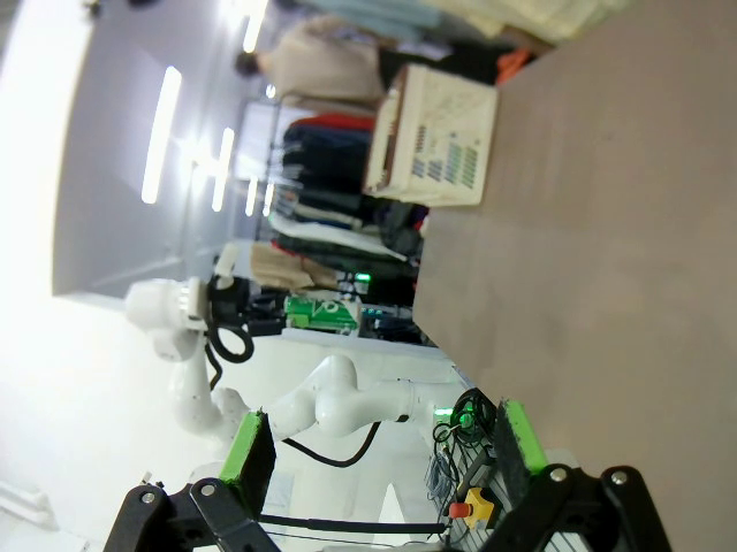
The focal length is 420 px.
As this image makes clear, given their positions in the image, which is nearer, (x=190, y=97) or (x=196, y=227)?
(x=190, y=97)

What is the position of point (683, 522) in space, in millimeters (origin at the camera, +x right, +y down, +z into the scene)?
(259, 199, 238)

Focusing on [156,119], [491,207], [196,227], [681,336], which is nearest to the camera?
[681,336]

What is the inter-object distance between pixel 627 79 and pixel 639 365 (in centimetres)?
33.2

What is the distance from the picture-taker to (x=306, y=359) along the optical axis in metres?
1.837

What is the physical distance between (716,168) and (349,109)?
7.637 ft

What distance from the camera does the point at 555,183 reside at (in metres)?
0.550

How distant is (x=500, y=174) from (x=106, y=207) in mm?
2608

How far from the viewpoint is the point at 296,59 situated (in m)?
2.256

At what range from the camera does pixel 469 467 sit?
80.8 centimetres

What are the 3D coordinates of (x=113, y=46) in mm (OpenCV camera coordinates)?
(-1656, -1520, 1979)

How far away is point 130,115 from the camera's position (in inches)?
94.86

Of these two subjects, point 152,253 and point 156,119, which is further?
point 152,253

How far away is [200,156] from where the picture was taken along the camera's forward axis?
144.78 inches

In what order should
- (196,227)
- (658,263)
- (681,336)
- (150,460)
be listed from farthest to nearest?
1. (196,227)
2. (150,460)
3. (658,263)
4. (681,336)

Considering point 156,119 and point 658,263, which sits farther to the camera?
point 156,119

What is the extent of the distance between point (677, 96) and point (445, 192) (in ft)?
1.730

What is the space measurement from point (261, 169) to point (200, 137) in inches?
29.68

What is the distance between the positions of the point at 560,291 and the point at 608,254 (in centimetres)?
10.2

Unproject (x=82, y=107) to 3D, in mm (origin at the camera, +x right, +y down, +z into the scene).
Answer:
(-1732, -1058, 1895)

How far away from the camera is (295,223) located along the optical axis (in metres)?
2.016

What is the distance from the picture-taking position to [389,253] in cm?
200.3

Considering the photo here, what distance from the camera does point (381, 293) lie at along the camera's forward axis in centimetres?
286.0
